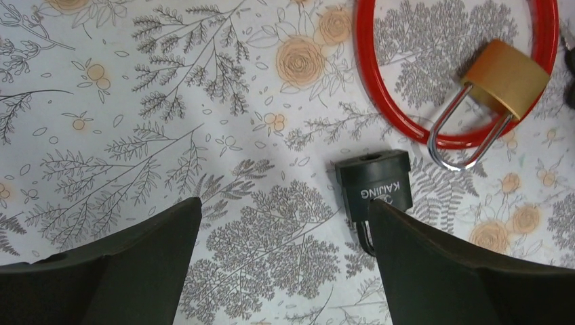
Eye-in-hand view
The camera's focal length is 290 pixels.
**If one sentence says the brass padlock is not left of centre and another says the brass padlock is not right of centre, which sentence is wrong, the second or the first? Format: JSON**
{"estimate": "the second"}

**Does a rightward nudge carry the brass padlock away from the centre or toward the centre of the image? Format: JSON**
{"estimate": "away from the centre"}

**To drag the floral cloth at (176, 99) toward the middle of the image, which side of it do you hold, right or left? Format: JSON**
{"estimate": "right"}

